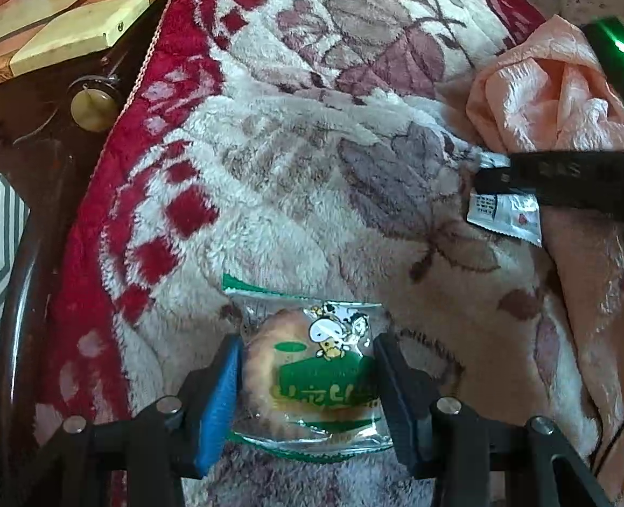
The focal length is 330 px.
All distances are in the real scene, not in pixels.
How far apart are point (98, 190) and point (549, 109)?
400 mm

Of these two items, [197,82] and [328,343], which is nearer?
[328,343]

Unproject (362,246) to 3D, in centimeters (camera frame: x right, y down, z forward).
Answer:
(2.7, -0.4, 17.8)

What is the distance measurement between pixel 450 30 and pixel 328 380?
13.94 inches

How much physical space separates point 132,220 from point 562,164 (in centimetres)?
22.8

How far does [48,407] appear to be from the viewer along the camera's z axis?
0.118 meters

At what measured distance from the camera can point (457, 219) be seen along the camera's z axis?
206 mm

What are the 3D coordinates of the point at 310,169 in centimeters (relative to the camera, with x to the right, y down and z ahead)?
(-0.1, -5.2, 20.0)

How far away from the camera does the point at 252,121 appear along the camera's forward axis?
21.8 centimetres

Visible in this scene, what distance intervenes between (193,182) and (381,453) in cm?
17.6

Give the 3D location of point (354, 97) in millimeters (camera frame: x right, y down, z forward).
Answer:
(38, -138, 268)

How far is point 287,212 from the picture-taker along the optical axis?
0.182 m

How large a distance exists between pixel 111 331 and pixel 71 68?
0.389 meters

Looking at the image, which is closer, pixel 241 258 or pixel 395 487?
pixel 395 487

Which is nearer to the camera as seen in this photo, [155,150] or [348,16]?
[155,150]

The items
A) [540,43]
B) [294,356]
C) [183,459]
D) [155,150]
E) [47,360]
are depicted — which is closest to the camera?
[183,459]

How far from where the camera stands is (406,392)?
83mm

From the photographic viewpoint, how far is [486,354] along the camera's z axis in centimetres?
16.0

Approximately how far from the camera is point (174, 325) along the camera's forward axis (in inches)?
5.68

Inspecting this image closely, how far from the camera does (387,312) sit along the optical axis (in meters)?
0.161

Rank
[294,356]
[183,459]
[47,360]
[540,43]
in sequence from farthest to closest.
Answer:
[540,43] → [47,360] → [294,356] → [183,459]

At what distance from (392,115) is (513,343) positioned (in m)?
0.189

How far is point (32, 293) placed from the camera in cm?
13.7
